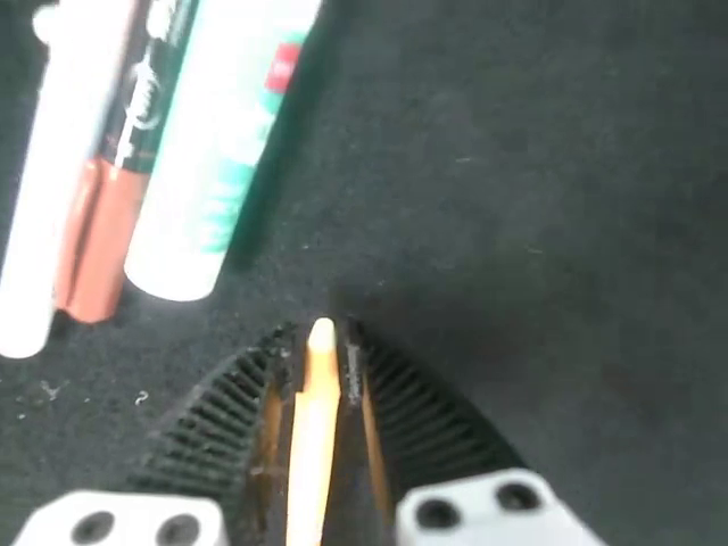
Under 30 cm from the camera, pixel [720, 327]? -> Yes
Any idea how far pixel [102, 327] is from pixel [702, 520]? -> 19.9 cm
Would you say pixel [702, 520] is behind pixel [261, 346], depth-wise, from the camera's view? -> Yes
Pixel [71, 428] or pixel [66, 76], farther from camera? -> Pixel [71, 428]
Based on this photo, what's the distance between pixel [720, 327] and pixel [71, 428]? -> 18.3 cm
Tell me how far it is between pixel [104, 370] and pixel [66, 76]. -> 7.7 cm
